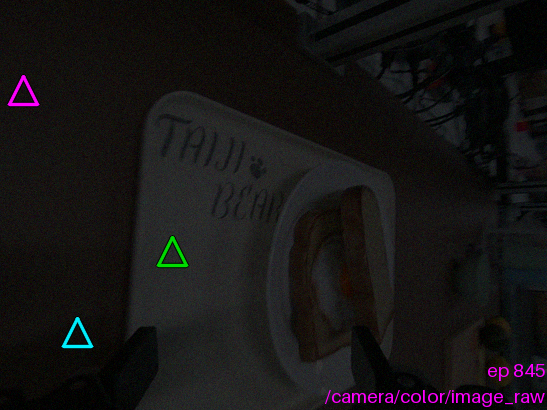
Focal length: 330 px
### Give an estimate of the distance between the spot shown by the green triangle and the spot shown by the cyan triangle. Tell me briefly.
Just about 2.8 in.

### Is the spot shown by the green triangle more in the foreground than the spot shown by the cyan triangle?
No

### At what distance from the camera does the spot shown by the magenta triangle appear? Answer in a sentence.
It's about 6.6 in away.

